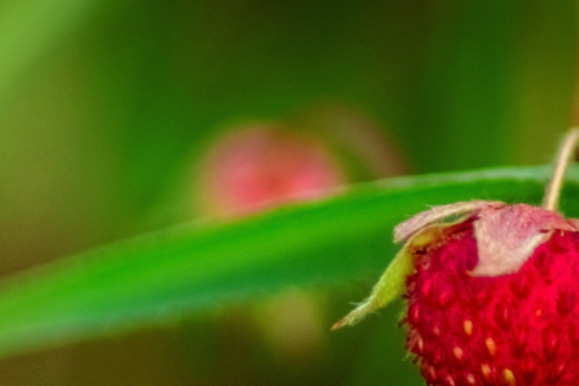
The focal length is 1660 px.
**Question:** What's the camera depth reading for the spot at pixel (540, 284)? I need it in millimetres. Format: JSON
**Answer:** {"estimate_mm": 78}

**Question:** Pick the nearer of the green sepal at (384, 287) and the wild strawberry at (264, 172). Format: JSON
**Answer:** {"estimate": "green sepal"}

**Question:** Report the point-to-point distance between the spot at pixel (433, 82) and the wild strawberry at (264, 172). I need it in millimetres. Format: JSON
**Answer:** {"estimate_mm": 36}

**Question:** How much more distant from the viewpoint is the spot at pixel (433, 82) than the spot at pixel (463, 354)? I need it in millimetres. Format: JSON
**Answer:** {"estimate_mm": 81}

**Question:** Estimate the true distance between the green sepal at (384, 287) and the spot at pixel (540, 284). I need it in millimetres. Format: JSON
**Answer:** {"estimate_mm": 8}

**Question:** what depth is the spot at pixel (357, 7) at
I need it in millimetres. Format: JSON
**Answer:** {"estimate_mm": 164}

